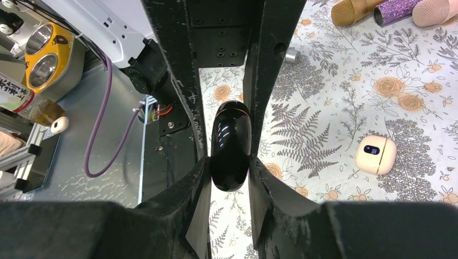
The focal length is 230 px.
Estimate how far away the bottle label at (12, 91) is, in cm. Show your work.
Actual size ≈ 7.0 cm
Edges: (4, 107), (18, 83)
Size in pixels = sqrt((18 - 4)^2 + (107 - 83)^2) = 28 px
Distance = focal length * actual size / size in pixels = 230 * 7.0 / 28 = 57.5 cm
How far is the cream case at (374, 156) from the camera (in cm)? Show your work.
Actual size ≈ 5.2 cm
Edges: (370, 172), (381, 137)
Size in pixels = sqrt((381 - 370)^2 + (172 - 137)^2) = 37 px
Distance = focal length * actual size / size in pixels = 230 * 5.2 / 37 = 32.3 cm
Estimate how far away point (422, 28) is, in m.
0.397
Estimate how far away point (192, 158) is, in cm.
44.9
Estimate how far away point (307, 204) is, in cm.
7.3
